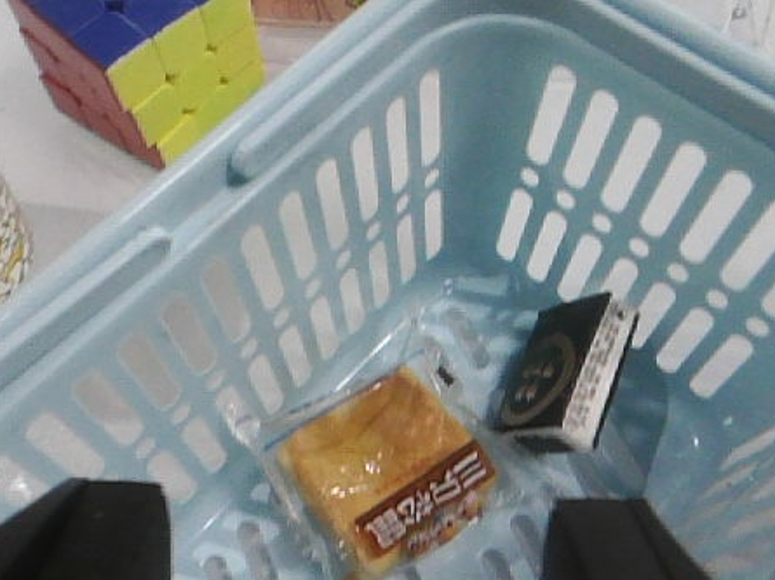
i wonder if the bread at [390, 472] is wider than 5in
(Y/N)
N
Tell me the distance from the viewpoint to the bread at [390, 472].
35.5cm
